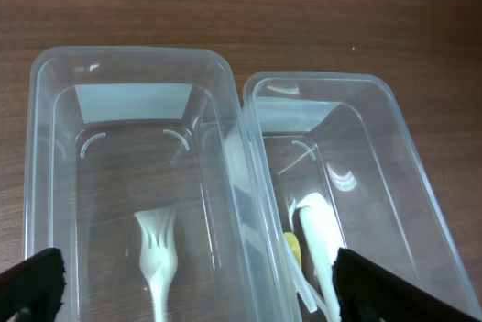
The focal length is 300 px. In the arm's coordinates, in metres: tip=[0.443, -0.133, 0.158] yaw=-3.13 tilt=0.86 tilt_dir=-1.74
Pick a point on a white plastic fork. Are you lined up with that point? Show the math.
White plastic fork: at (158, 262)
Where the gripper would land if lowered straight down: (156, 271)
Offset right in the picture ≈ 0.000 m
Offset up in the picture ≈ 0.007 m
Picture right, in the arm's axes = (cos(yaw), sin(yaw)) = (cos(-3.13), sin(-3.13)) = (-1.000, -0.012)
Picture up, in the arm's axes = (-sin(yaw), cos(yaw)) = (0.012, -1.000)
Move = offset right × picture right + offset up × picture up = 0.000 × (-1.000, -0.012) + 0.007 × (0.012, -1.000) = (0.000, -0.007) m
New position = tip + move = (0.443, -0.133) + (0.000, -0.007) = (0.443, -0.140) m
Length of the move = √(0.000² + (-0.007)²) = 0.007 m
Lined up (within 0.02 m)? 0.007 < 0.02, so yes
